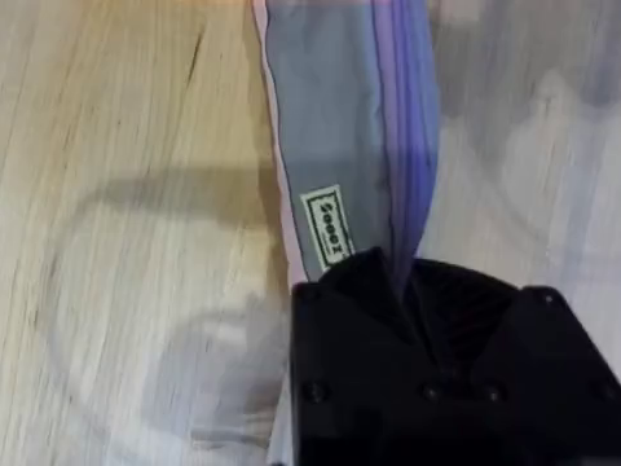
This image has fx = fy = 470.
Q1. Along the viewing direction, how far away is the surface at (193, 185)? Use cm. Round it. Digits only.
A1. 27

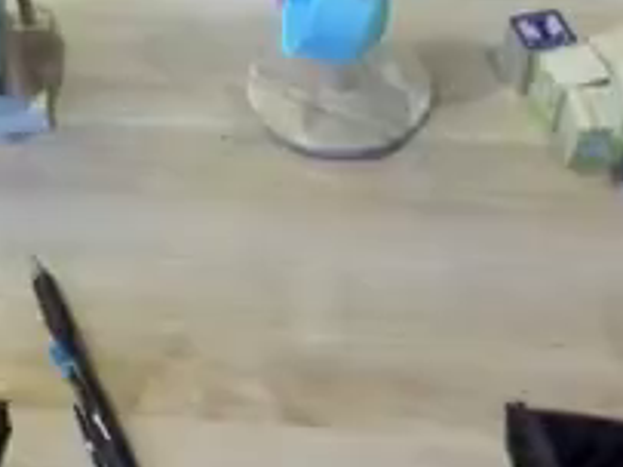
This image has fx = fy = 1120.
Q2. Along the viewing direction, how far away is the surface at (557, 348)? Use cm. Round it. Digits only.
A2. 53

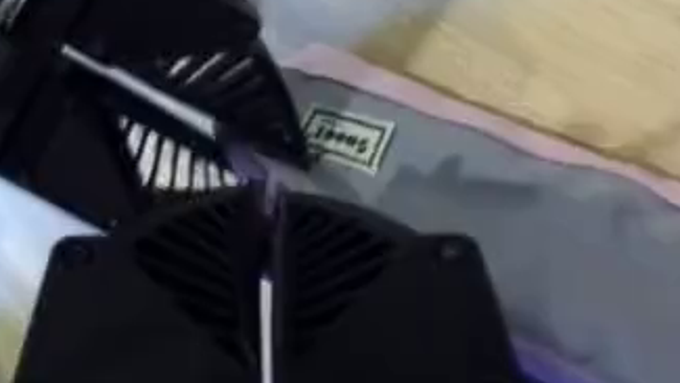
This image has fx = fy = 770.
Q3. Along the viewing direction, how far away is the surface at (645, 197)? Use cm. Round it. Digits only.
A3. 26

